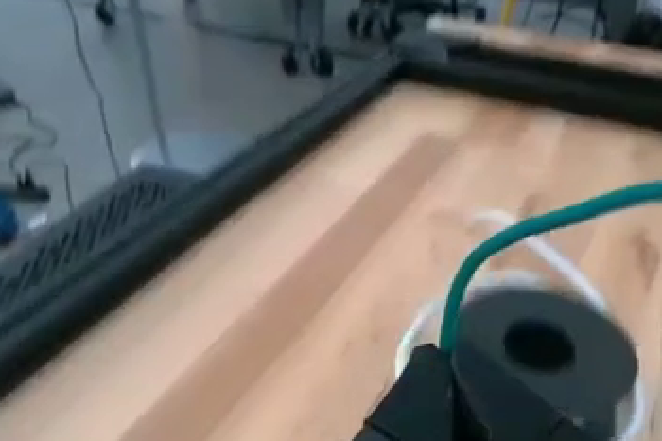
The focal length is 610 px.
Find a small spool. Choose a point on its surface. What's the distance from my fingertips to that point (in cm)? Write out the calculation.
Where the fingertips would meet: at (445, 376), depth ~ 11.0 cm
Small spool: at (541, 332), depth ~ 22.6 cm
Forward = object depth - fingertip depth = 22.6 - 11.0 = 11.6 cm
Right of the fingertips ~ 4.6 cm
Down from the fingertips ~ 0.4 cm
Distance = sqrt(forward**2 + right**2 + down**2) = sqrt(11.6**2 + 4.6**2 + 0.4**2) = 12.5 cm
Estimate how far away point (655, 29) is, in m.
1.81
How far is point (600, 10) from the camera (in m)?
1.76
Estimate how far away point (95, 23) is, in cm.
295.5
